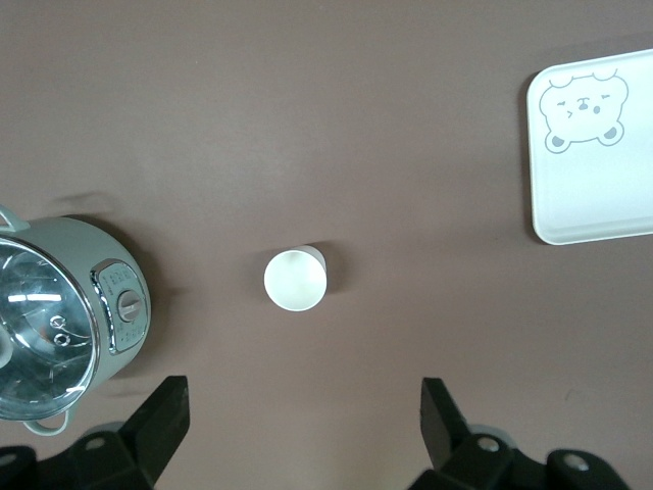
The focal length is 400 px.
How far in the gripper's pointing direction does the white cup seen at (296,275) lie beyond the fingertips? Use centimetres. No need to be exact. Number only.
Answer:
32
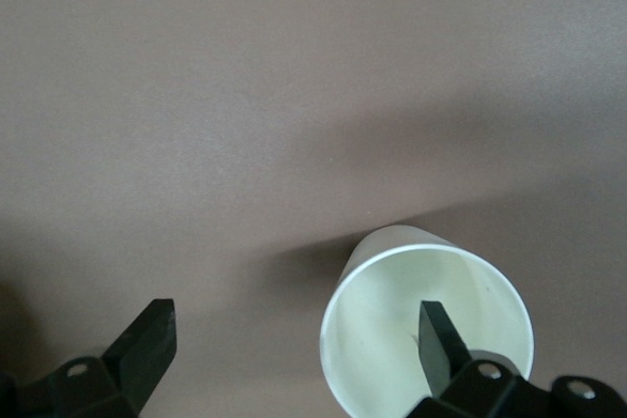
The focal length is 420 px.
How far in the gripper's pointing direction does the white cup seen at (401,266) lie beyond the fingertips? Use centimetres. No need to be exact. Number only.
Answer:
7
